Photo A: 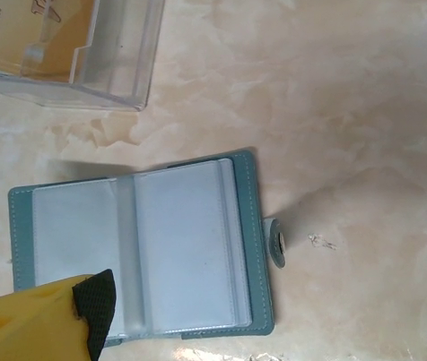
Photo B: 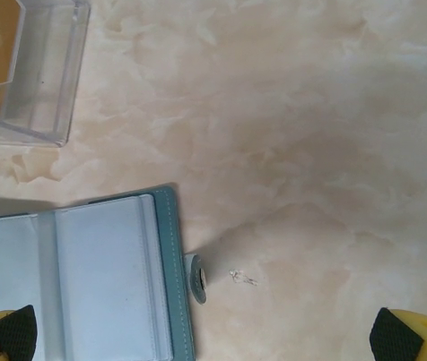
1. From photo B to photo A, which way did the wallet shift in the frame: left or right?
right
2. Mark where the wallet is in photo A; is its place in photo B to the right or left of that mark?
left
